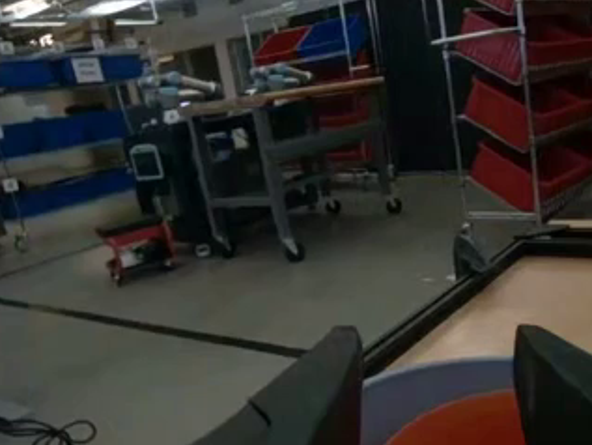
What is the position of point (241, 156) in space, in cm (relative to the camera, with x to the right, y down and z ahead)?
(-34.4, -44.0, 416.7)

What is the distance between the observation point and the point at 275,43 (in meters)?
5.453

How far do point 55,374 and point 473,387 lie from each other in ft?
9.047

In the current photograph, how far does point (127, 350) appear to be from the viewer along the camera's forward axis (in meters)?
2.778

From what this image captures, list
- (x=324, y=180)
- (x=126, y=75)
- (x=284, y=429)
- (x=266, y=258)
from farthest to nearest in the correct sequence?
(x=126, y=75) > (x=324, y=180) > (x=266, y=258) > (x=284, y=429)

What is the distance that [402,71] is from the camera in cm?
517.6

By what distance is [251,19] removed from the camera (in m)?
6.047

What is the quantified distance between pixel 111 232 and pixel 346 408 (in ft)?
13.082

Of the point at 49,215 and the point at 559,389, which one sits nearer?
the point at 559,389

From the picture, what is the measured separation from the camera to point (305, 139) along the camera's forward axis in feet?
12.573

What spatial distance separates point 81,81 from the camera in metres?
5.334

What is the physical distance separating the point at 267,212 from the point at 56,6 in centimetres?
312.2

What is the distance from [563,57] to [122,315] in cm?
265.3

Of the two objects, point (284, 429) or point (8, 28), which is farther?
point (8, 28)

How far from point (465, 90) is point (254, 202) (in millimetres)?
1453

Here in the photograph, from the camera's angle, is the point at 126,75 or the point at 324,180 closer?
the point at 324,180

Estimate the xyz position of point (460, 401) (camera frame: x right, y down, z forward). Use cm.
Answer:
(5.6, 6.1, 19.9)

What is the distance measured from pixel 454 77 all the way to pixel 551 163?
78.2 cm

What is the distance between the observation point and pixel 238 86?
602.6 cm

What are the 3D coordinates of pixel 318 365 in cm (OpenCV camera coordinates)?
(0.3, 2.0, 8.4)

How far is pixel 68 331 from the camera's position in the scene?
3.201 m

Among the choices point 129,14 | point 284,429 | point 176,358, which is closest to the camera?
point 284,429

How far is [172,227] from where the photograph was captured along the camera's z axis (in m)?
4.243
